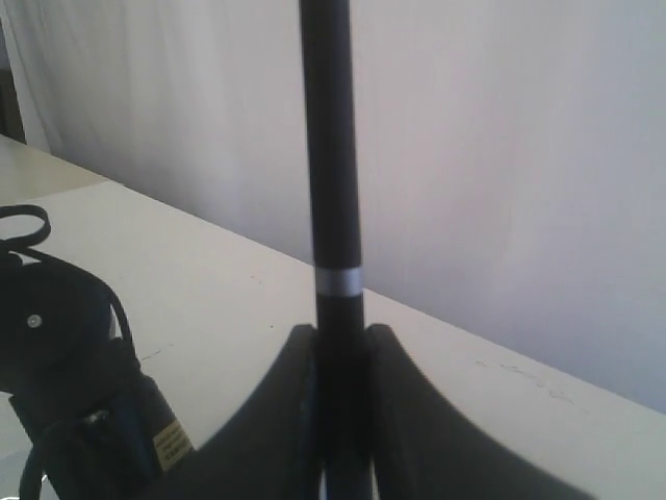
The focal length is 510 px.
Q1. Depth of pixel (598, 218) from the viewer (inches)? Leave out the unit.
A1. 18.6

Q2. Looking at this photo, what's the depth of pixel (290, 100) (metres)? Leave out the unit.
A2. 0.698

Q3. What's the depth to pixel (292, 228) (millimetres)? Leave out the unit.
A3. 792

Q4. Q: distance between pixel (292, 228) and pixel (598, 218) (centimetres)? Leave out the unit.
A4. 44.1

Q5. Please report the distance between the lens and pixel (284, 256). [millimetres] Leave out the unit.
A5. 772

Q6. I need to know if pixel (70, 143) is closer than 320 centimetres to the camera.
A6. yes

